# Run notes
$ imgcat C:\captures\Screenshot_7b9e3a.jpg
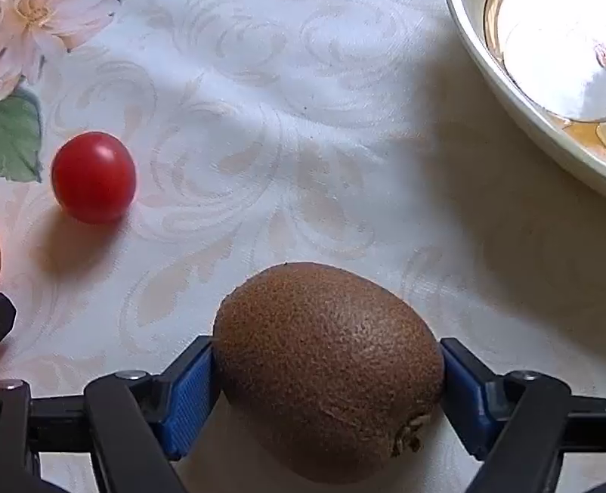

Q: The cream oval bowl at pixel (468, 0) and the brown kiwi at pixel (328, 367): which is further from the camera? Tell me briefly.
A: It would be the cream oval bowl.
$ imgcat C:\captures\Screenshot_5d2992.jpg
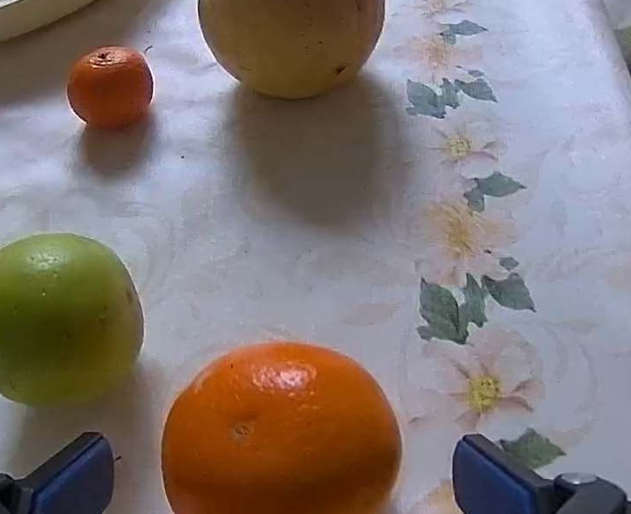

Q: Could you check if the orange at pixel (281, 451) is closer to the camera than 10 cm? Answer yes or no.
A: no
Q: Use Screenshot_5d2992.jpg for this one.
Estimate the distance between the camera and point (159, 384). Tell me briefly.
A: It's 18.7 cm away.
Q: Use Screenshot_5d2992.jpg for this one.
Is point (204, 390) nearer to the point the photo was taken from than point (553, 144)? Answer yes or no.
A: yes
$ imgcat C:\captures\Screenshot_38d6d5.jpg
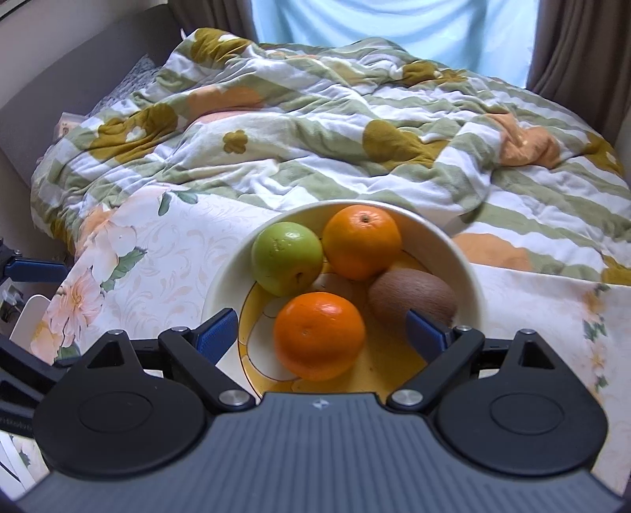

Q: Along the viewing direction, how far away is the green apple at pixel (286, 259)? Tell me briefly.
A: Approximately 19.3 cm.
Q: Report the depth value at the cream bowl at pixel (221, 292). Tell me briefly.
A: That's 20.5 cm.
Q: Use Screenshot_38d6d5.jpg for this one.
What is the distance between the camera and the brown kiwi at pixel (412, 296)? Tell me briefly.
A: 17.3 cm, roughly.
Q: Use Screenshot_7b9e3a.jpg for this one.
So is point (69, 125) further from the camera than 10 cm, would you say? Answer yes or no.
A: yes
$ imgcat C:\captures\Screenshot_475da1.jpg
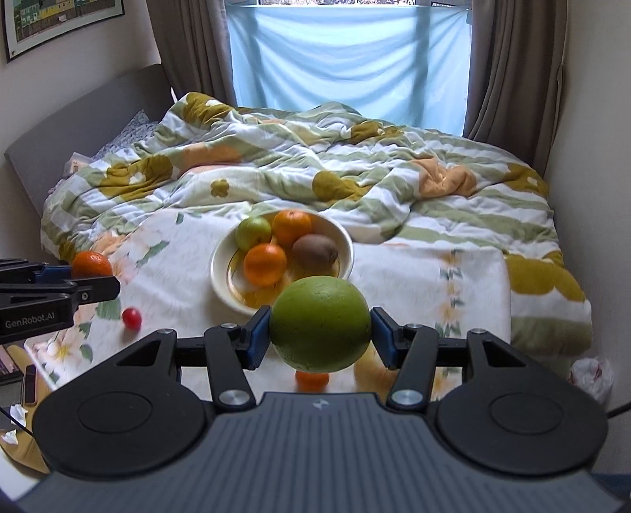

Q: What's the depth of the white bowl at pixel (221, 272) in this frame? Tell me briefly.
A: About 38.3 cm from the camera.
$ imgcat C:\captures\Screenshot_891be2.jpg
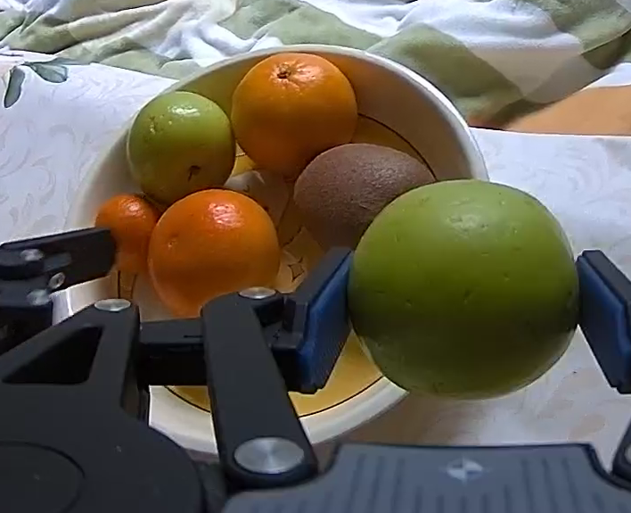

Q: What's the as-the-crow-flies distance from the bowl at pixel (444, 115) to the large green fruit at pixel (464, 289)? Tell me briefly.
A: roughly 17.3 cm
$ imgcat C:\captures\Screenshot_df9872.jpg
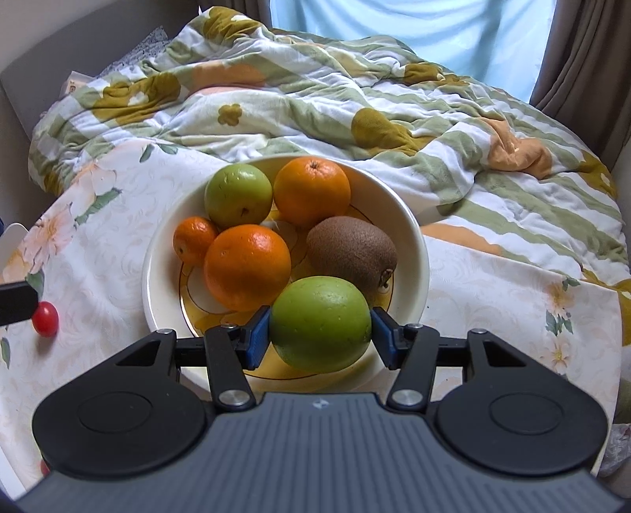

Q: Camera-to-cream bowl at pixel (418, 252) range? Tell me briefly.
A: Depth: 18.3 cm.
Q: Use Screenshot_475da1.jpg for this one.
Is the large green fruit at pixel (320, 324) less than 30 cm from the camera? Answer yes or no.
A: yes
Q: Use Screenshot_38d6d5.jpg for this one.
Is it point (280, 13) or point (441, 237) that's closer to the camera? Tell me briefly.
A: That would be point (441, 237).
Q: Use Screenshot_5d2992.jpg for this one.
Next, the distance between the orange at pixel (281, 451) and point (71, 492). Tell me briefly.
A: Somewhere around 3.9 cm.
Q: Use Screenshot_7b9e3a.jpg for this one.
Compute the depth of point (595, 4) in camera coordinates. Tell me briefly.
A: Close to 21.3 cm.
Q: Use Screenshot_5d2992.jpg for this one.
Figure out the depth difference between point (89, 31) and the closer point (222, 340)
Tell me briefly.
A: The gap is 10.3 cm.
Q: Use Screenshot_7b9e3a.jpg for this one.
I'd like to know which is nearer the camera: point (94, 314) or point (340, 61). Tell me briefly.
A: The nearer one is point (94, 314).
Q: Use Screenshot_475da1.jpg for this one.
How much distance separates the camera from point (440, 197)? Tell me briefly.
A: That's 81.8 cm.
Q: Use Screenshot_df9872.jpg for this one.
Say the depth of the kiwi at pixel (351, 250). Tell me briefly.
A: The kiwi at pixel (351, 250) sits about 17.5 cm away.
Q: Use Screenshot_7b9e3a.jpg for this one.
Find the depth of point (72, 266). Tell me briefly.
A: 18.5 cm or so.
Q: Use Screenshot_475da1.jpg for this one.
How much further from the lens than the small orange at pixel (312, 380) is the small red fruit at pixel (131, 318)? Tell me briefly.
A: Just about 5.9 cm.
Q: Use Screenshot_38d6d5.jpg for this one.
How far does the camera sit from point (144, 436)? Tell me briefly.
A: Somewhere near 3.9 cm.
